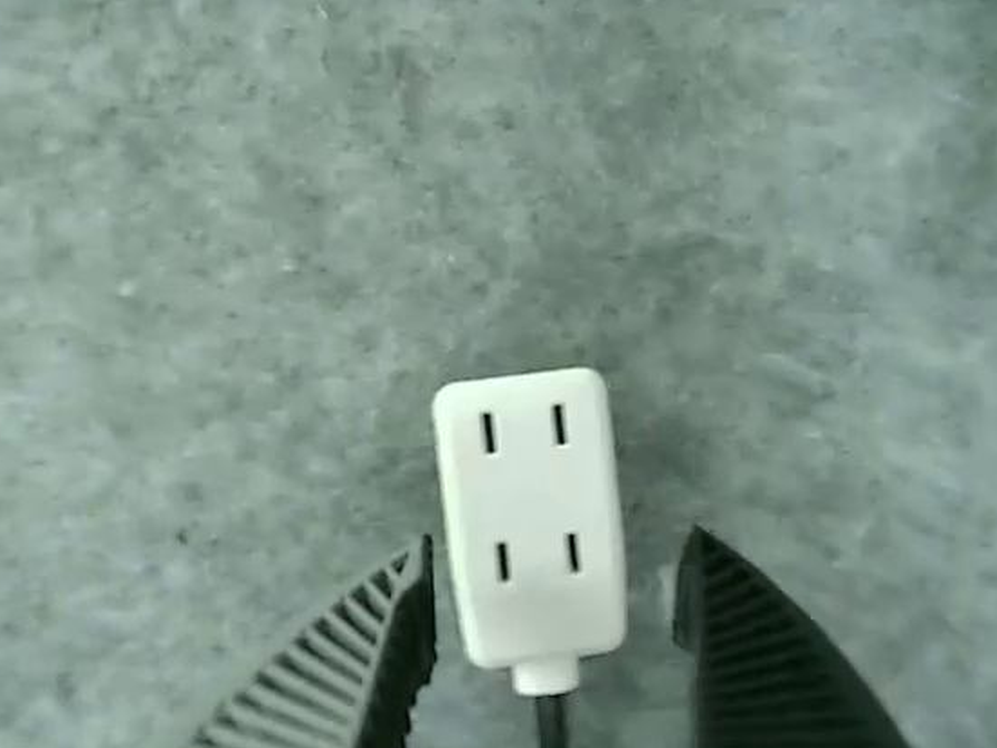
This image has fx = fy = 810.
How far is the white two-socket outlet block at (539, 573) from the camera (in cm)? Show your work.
Physical size ≈ 5.5 cm
Edge pixels: (517, 375), (553, 691)
Size in the image = √((553 - 517)² + (691 - 375)²) = 318 px
Depth = focal length × physical size / size in the image = 810 × 5.5 / 318 = 14.0 cm
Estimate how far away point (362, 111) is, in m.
0.158
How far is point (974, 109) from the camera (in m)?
0.165
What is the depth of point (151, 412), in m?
0.153
